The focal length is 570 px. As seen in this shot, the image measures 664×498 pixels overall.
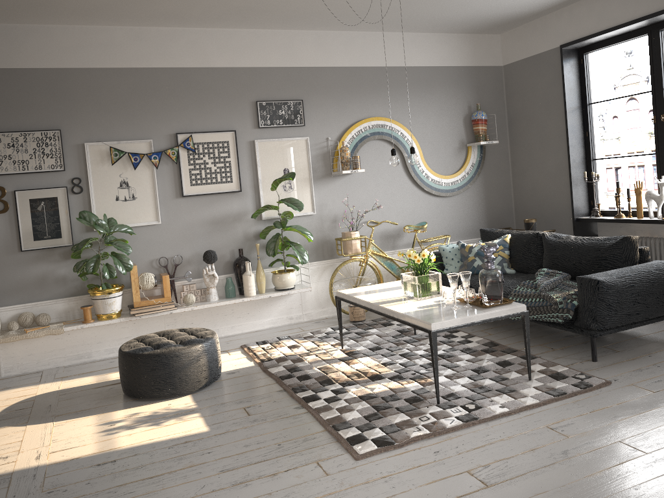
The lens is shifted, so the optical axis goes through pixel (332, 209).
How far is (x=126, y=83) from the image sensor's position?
5.28 m

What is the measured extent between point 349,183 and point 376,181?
319 millimetres

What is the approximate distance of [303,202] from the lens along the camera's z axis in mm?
5926

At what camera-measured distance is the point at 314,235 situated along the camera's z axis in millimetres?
5999

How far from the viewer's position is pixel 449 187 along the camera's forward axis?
6.60m

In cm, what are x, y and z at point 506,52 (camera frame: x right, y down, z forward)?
(208, -188, 685)

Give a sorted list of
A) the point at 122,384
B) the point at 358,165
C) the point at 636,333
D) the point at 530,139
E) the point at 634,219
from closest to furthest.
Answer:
1. the point at 122,384
2. the point at 636,333
3. the point at 634,219
4. the point at 358,165
5. the point at 530,139

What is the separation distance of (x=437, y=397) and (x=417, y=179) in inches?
133

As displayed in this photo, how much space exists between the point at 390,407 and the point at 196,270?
2.74 m

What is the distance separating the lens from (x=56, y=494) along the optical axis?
2.79 m

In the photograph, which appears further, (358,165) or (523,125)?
(523,125)

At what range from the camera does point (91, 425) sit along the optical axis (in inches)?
143

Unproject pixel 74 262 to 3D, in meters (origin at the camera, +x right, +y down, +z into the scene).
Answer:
(-2.29, 0.47, 5.12)

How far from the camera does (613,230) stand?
6.02 meters

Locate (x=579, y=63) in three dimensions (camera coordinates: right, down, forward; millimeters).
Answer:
(2631, -1552, 6102)

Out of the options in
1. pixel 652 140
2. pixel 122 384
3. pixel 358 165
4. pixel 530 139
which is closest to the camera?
pixel 122 384

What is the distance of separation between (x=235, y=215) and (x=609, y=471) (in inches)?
156

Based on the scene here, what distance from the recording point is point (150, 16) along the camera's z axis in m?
5.05

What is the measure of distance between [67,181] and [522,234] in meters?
4.17

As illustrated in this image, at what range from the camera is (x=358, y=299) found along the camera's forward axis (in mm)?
4334

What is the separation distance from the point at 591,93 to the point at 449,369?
367 cm

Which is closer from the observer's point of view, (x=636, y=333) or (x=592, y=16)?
(x=636, y=333)
